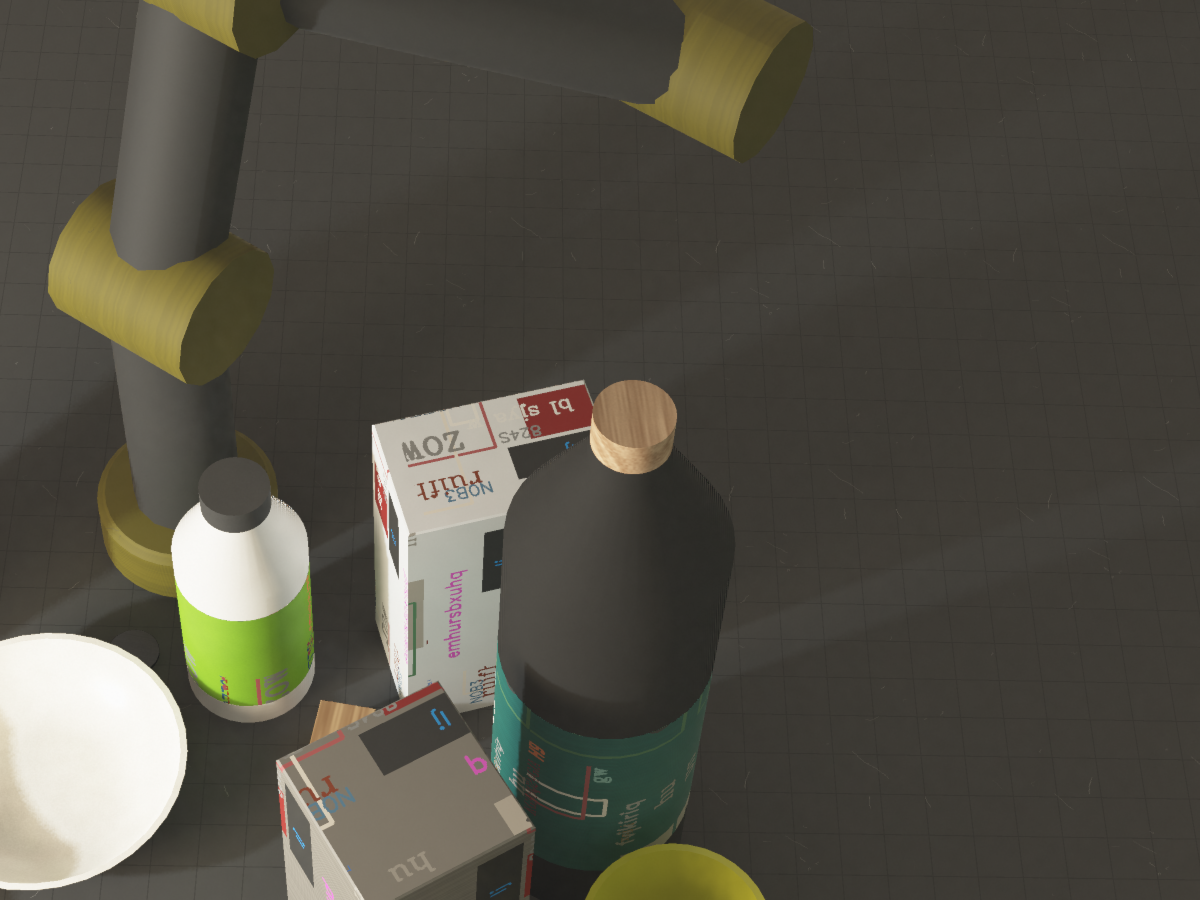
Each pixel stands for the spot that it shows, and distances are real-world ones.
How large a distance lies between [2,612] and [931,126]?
0.575m

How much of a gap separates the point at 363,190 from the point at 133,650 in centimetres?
30.6

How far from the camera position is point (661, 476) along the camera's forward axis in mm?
917

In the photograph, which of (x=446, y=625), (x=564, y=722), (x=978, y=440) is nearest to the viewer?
(x=564, y=722)

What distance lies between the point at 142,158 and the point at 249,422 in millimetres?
274

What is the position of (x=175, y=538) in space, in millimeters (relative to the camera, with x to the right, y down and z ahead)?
(-184, 38, 1105)

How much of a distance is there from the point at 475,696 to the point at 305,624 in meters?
0.089

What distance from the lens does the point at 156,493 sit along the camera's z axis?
117.2cm

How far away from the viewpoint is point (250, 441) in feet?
4.026

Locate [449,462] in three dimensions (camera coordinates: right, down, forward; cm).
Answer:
(-6.3, 0.5, 107.4)

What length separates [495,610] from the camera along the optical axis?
44.10 inches

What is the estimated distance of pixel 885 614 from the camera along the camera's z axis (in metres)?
1.231

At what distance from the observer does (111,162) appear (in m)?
1.369

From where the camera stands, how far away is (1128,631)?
123.4 centimetres

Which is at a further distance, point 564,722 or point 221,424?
point 221,424

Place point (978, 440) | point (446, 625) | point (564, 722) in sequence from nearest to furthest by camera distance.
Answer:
point (564, 722)
point (446, 625)
point (978, 440)

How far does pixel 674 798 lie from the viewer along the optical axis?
3.535ft

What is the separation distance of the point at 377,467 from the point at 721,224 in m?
0.343

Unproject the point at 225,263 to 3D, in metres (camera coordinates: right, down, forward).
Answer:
(-0.154, -0.077, 1.050)

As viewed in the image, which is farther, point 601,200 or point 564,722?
point 601,200

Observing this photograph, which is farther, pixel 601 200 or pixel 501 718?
pixel 601 200

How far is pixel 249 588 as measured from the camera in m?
1.090

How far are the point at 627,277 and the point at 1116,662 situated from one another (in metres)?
0.325
